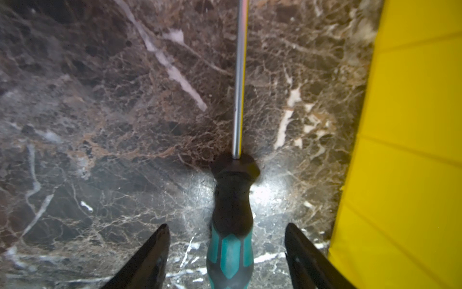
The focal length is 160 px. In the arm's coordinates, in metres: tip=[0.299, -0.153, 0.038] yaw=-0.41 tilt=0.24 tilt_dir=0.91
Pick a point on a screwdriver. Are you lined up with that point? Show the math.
Screwdriver: at (234, 169)
Spot straight below the gripper: (225, 234)
Gap right in the image ≈ 0.006 m
Gap up in the image ≈ 0.034 m
Image right, in the arm's axes = (cos(yaw), sin(yaw)) = (cos(-0.41), sin(-0.41)) = (0.917, -0.399)
Image up, in the arm's axes = (-sin(yaw), cos(yaw)) = (0.399, 0.917)
Move = gap right × image right + gap up × image up = 0.006 × (0.917, -0.399) + 0.034 × (0.399, 0.917) = (0.019, 0.029) m
Goal = tip + move = (0.299, -0.153) + (0.019, 0.029) = (0.318, -0.124) m
Distance to move = √(0.019² + 0.029²) = 0.035 m
Lined up (within 0.02 m)? 0.035 ≥ 0.02, so no
